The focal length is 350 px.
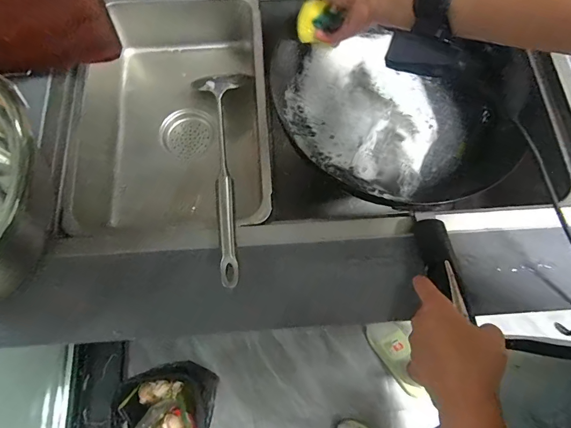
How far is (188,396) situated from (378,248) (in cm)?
69.7

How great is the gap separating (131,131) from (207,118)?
0.123 metres

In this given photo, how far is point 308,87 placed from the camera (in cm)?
53.0

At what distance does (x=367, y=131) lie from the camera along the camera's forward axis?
20.54 inches

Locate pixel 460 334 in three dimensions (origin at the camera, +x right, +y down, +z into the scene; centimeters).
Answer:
(14.2, 9.8, 28.6)

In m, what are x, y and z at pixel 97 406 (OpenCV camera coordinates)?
(-0.552, 0.566, 1.037)

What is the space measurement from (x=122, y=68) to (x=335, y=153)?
14.83 inches

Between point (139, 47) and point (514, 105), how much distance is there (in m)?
0.573

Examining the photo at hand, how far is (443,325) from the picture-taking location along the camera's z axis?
0.966 ft

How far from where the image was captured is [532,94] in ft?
1.531

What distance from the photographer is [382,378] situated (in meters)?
1.036

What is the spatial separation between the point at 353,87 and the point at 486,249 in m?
0.302

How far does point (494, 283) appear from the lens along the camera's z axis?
0.376 metres

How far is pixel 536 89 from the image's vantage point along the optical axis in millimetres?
462

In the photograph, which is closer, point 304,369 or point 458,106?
point 458,106

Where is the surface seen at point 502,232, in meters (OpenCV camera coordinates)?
(0.239, 0.020, 0.390)

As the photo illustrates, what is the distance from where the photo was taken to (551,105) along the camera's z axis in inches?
17.86

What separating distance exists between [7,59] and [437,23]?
462mm

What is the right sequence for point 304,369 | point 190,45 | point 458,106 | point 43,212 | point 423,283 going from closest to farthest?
1. point 423,283
2. point 43,212
3. point 458,106
4. point 190,45
5. point 304,369

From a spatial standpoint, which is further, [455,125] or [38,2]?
[455,125]

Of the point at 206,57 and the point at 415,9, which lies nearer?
the point at 415,9

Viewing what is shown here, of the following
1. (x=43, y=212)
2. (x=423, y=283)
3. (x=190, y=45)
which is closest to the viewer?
(x=423, y=283)

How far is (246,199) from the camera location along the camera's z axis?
18.33 inches
